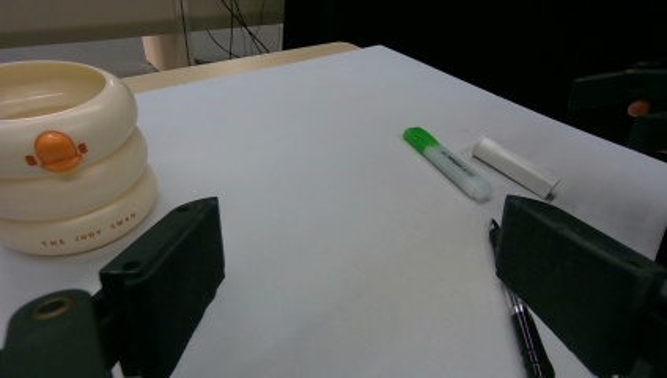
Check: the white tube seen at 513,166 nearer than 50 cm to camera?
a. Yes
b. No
a. Yes
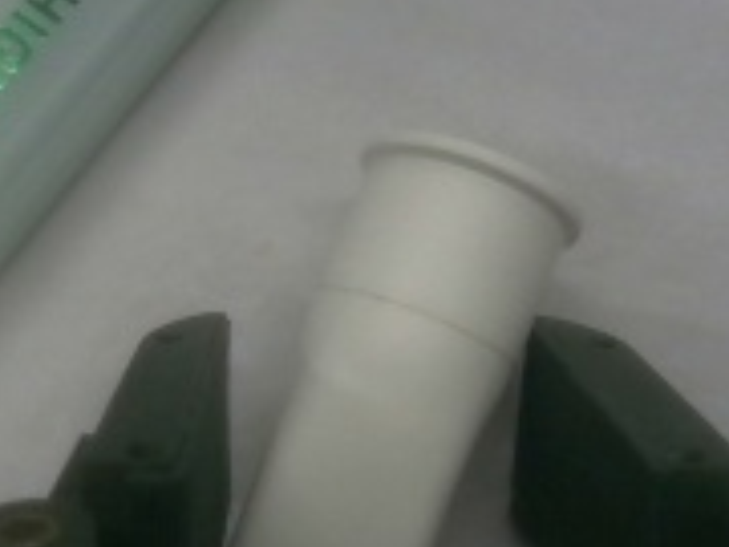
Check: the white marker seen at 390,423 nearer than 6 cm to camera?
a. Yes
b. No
b. No
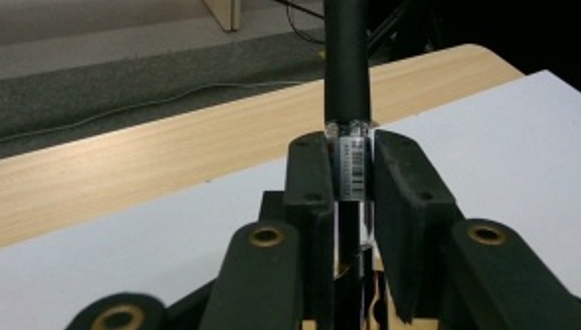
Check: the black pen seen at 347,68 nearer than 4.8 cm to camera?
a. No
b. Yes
a. No
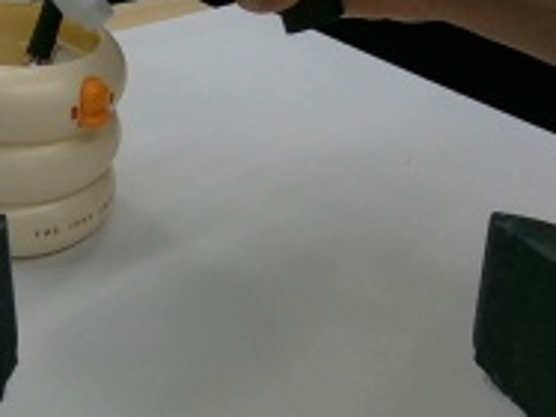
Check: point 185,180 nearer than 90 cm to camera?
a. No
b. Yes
b. Yes
